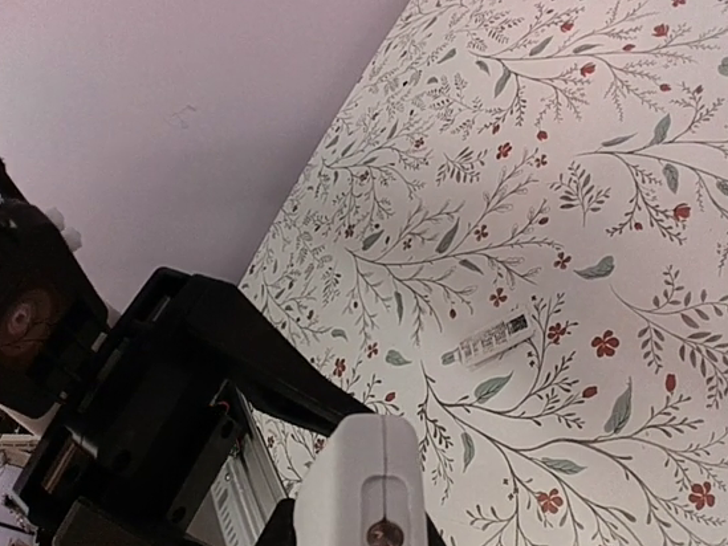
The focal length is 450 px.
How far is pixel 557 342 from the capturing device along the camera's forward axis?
0.870ft

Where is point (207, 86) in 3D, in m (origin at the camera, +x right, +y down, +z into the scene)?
(-0.242, -0.294, 0.640)

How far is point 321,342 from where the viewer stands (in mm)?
468

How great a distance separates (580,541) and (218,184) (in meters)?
0.68

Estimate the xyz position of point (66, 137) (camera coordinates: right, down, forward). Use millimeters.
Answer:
(-449, -211, 566)

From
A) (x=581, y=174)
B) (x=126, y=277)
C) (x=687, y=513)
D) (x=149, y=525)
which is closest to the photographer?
(x=149, y=525)

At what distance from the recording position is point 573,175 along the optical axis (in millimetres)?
303

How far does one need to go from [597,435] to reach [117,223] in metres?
0.70

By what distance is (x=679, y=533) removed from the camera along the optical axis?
0.521ft

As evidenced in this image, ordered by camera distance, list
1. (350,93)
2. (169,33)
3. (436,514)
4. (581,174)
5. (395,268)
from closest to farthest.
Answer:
1. (436,514)
2. (581,174)
3. (395,268)
4. (169,33)
5. (350,93)

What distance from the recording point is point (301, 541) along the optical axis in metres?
0.07

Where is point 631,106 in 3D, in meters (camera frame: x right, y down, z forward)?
(0.197, -0.123, 0.279)

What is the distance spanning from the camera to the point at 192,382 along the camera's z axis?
0.477ft

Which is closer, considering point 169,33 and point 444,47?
point 444,47

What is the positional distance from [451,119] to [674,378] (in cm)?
33.7

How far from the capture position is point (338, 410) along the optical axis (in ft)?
0.41

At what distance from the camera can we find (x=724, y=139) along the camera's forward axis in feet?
0.70

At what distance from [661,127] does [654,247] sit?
9.0cm

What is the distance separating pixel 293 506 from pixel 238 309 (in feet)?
0.23

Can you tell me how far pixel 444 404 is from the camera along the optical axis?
313mm

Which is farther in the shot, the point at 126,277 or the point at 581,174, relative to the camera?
the point at 126,277

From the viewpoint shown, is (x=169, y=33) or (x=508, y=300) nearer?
(x=508, y=300)

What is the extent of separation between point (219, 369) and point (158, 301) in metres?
0.03
